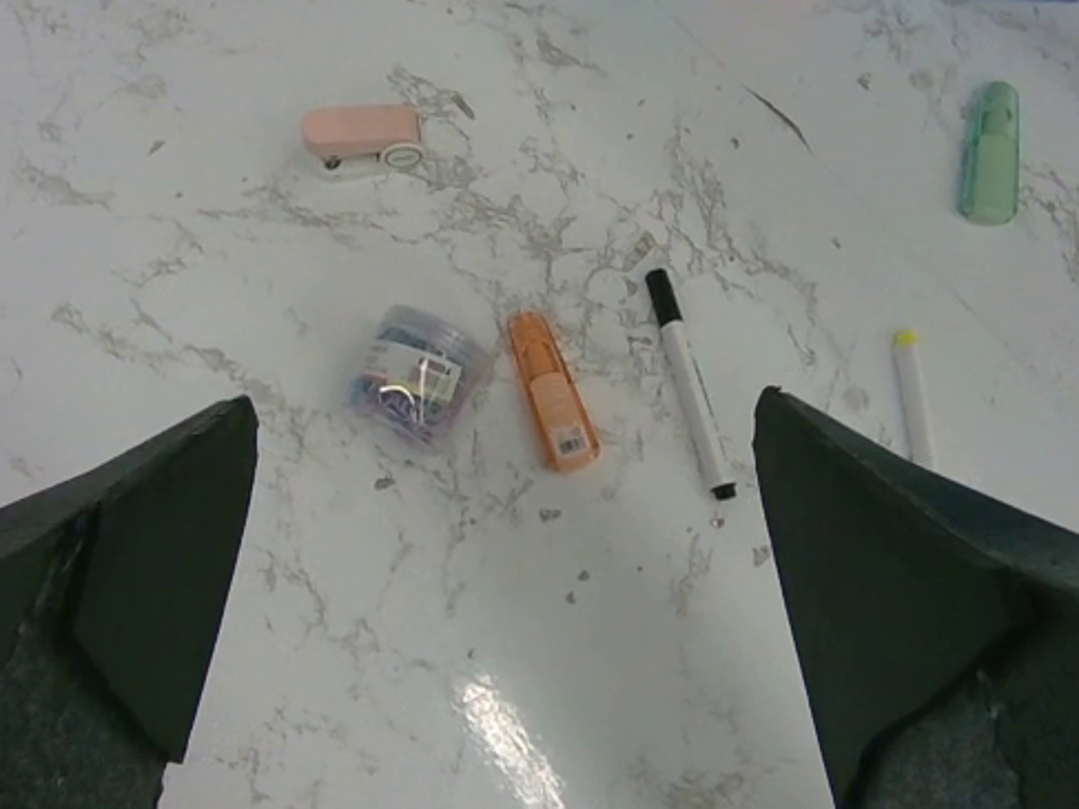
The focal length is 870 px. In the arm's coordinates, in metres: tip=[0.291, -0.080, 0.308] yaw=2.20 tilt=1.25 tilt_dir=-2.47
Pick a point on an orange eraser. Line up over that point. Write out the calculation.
Orange eraser: at (550, 393)
Where the gripper would land: (581, 559)
Offset right in the picture ≈ -0.012 m
Offset up in the picture ≈ 0.079 m
Picture right, in the arm's axes = (cos(yaw), sin(yaw)) = (cos(2.20), sin(2.20)) = (-0.589, 0.808)
Picture up, in the arm's axes = (-sin(yaw), cos(yaw)) = (-0.808, -0.589)
Move = offset right · picture right + offset up · picture up = -0.012 · (-0.589, 0.808) + 0.079 · (-0.808, -0.589) = (-0.057, -0.056) m
Target = tip + move = (0.291, -0.080) + (-0.057, -0.056) = (0.234, -0.136) m
Distance to move = √((-0.057)² + (-0.056)²) = 0.080 m
Already lined up (within 0.02 m)? 0.080 ≥ 0.02, so no
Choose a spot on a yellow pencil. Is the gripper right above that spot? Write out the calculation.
Yellow pencil: at (913, 393)
Where the gripper would land: (581, 559)
Offset right in the picture ≈ 0.168 m
Offset up in the picture ≈ 0.077 m
Picture right, in the arm's axes = (cos(yaw), sin(yaw)) = (cos(2.20), sin(2.20)) = (-0.589, 0.808)
Picture up, in the arm's axes = (-sin(yaw), cos(yaw)) = (-0.808, -0.589)
Move = offset right · picture right + offset up · picture up = 0.168 · (-0.589, 0.808) + 0.077 · (-0.808, -0.589) = (-0.161, 0.090) m
Target = tip + move = (0.291, -0.080) + (-0.161, 0.090) = (0.130, 0.010) m
Distance to move = √((-0.161)² + 0.090²) = 0.184 m
Lined up (within 0.02 m)? 0.184 ≥ 0.02, so no
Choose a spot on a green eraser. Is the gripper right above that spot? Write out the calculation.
Green eraser: at (989, 151)
Where the gripper would land: (581, 559)
Offset right in the picture ≈ 0.226 m
Offset up in the picture ≈ 0.205 m
Picture right, in the arm's axes = (cos(yaw), sin(yaw)) = (cos(2.20), sin(2.20)) = (-0.589, 0.808)
Picture up, in the arm's axes = (-sin(yaw), cos(yaw)) = (-0.808, -0.589)
Move = offset right · picture right + offset up · picture up = 0.226 · (-0.589, 0.808) + 0.205 · (-0.808, -0.589) = (-0.299, 0.062) m
Target = tip + move = (0.291, -0.080) + (-0.299, 0.062) = (-0.008, -0.018) m
Distance to move = √((-0.299)² + 0.062²) = 0.305 m
Lined up (within 0.02 m)? 0.305 ≥ 0.02, so no
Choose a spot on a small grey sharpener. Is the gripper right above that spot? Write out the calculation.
Small grey sharpener: at (422, 375)
Where the gripper would land: (581, 559)
Offset right in the picture ≈ -0.068 m
Offset up in the picture ≈ 0.078 m
Picture right, in the arm's axes = (cos(yaw), sin(yaw)) = (cos(2.20), sin(2.20)) = (-0.589, 0.808)
Picture up, in the arm's axes = (-sin(yaw), cos(yaw)) = (-0.808, -0.589)
Move = offset right · picture right + offset up · picture up = -0.068 · (-0.589, 0.808) + 0.078 · (-0.808, -0.589) = (-0.023, -0.101) m
Target = tip + move = (0.291, -0.080) + (-0.023, -0.101) = (0.268, -0.181) m
Distance to move = √((-0.023)² + (-0.101)²) = 0.104 m
Lined up (within 0.02 m)? 0.104 ≥ 0.02, so no
